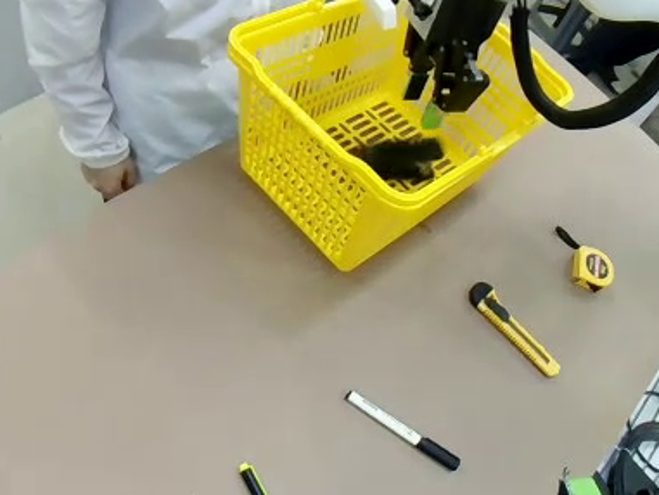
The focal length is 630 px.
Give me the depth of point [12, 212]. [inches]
About 64.2 in from the camera.
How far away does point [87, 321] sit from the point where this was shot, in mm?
Depth: 594 mm.
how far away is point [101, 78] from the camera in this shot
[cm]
Approximately 79.0 cm.
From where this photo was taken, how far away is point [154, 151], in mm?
About 886 mm from the camera.
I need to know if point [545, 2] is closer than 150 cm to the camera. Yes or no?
no
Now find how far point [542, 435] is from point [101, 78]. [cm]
Straight line: 71.7 cm.
